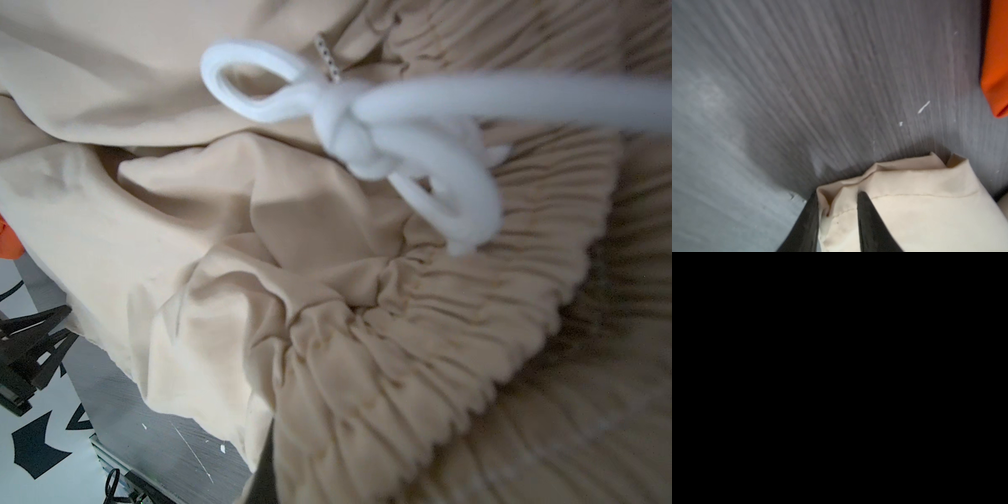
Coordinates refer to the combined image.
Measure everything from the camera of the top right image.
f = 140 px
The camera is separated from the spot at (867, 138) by 8.9 cm.
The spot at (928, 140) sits 10.8 cm from the camera.
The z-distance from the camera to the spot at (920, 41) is 7.2 cm.
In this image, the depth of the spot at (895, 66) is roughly 7.4 cm.
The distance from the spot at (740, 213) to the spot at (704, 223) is 1.8 cm.
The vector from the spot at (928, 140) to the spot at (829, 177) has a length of 7.7 cm.
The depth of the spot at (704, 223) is 7.8 cm.
